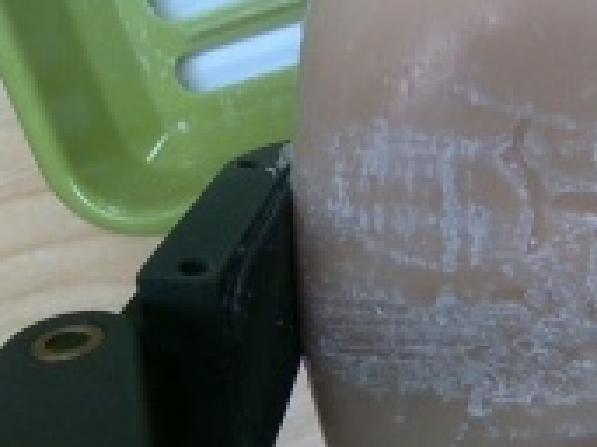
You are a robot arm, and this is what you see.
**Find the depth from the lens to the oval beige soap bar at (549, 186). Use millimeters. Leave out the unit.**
61

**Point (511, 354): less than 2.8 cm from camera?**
no

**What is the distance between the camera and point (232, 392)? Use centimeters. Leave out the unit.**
7.0

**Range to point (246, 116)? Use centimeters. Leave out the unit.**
18.5

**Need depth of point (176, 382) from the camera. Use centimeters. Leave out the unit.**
7.2

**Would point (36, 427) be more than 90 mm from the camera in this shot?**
no

